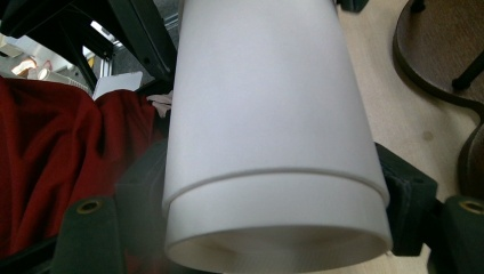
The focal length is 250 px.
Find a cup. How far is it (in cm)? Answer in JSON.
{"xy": [268, 114], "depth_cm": 5.7}
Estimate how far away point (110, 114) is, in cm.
28.2
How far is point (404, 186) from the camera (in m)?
0.064
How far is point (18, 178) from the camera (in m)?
0.239
